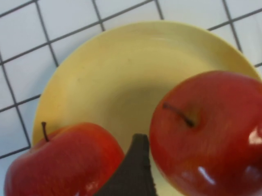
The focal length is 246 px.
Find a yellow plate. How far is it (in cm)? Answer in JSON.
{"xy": [123, 73], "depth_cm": 21.4}
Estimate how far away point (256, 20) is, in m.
0.20
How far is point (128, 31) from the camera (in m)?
0.20
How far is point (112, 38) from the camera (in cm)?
20.4
